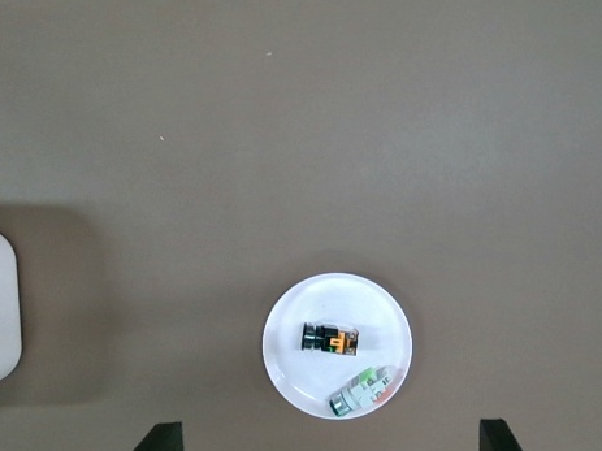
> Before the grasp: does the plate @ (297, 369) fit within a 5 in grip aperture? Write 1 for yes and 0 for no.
0
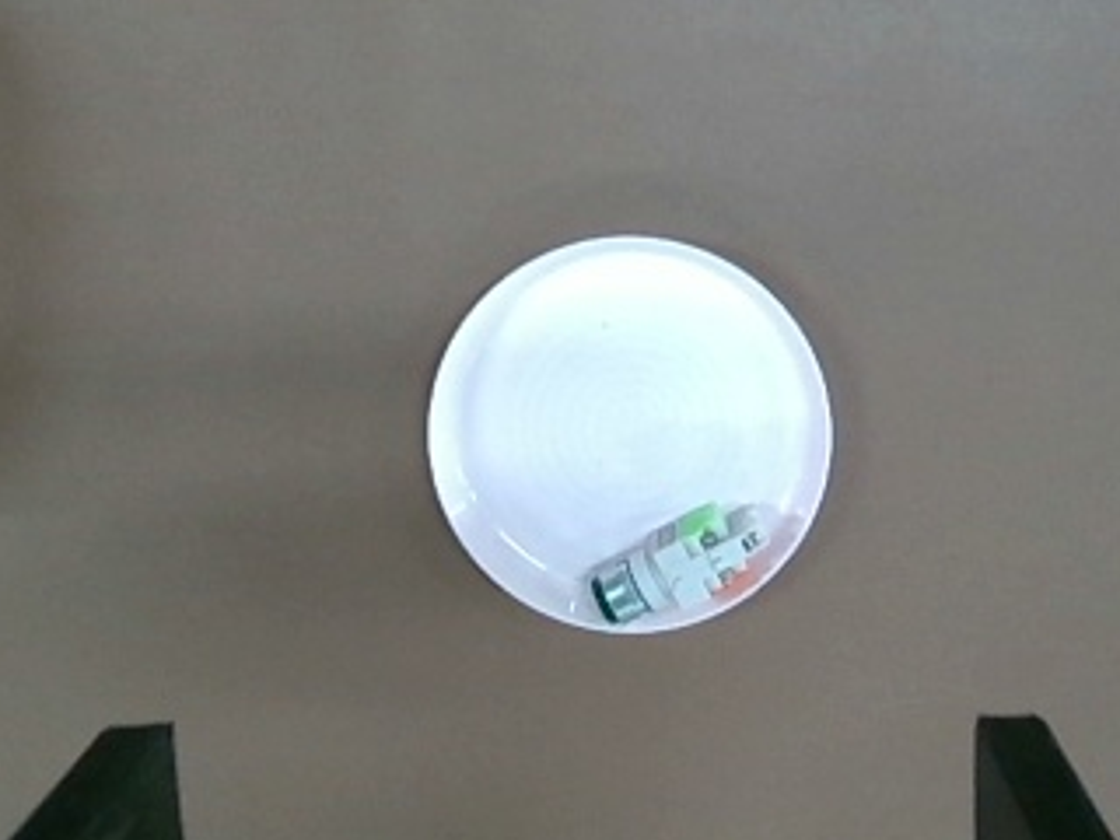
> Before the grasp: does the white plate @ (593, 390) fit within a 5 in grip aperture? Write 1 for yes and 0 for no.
0
